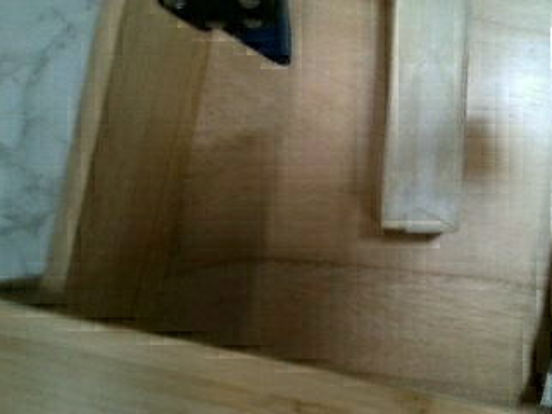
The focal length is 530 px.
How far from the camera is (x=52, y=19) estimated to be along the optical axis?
31.2 centimetres

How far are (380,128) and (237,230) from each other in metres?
0.083

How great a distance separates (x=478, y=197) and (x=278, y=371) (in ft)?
0.450

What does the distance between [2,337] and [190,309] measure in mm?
103

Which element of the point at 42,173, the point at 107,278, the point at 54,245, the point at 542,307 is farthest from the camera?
the point at 42,173

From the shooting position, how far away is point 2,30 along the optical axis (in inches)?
12.52

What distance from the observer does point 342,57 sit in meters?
0.251

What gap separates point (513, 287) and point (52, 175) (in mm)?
248

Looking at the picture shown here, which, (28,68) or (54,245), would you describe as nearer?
(54,245)

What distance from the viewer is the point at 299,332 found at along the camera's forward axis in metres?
0.247

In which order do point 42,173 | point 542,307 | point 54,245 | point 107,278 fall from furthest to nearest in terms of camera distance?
point 42,173 → point 542,307 → point 107,278 → point 54,245

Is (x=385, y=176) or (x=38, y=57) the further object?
(x=38, y=57)

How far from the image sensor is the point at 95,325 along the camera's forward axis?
6.24 inches

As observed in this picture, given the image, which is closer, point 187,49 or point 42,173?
point 187,49

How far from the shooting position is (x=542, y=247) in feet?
0.752

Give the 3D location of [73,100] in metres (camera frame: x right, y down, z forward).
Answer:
(-0.113, -0.059, 0.308)

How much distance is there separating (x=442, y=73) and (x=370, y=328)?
0.383ft

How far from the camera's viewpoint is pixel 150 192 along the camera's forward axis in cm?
22.4

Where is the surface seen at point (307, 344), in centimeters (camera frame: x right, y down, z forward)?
(1.5, 6.3, 24.6)

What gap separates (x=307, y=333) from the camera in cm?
24.6

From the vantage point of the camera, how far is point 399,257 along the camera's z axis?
241mm

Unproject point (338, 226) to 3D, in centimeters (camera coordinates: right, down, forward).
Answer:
(2.9, 0.9, 24.7)

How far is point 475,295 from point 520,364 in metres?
0.035
